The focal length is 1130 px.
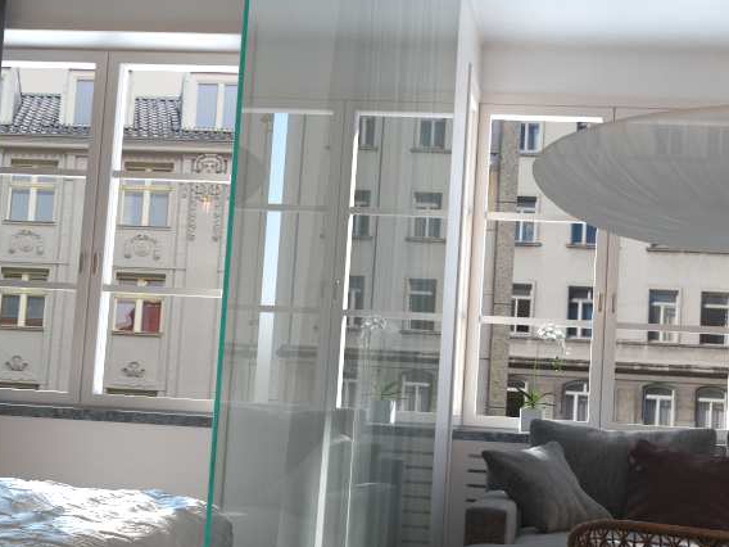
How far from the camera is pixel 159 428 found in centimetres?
495

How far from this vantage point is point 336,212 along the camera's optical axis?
275 centimetres

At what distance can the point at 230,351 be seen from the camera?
1986 mm

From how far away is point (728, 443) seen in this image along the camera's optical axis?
191 inches

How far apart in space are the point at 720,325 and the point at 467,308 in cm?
5509

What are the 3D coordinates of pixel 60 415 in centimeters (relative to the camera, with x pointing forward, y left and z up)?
(503, 131, -62)

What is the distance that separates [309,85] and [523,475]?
2487mm

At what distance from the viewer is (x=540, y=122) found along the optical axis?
6404 centimetres

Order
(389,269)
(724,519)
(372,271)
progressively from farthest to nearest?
(724,519)
(389,269)
(372,271)

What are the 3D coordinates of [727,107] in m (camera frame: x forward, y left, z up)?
(2.63, -0.85, 0.39)

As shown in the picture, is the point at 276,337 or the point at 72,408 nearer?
the point at 276,337

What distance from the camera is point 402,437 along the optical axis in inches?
152

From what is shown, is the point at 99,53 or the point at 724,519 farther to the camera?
the point at 99,53

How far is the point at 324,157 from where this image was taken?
2602 millimetres

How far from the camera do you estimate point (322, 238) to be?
2.62 m

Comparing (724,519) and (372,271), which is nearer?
(372,271)

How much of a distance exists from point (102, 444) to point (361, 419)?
218 centimetres

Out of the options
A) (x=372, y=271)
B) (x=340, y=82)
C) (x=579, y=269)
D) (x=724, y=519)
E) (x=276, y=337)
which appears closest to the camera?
(x=276, y=337)

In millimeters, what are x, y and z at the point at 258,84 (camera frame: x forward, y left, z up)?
(2091, 189, 341)

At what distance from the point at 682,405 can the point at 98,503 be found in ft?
189

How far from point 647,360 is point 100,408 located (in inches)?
2231

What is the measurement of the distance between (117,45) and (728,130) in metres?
3.50

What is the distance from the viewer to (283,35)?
2.24m
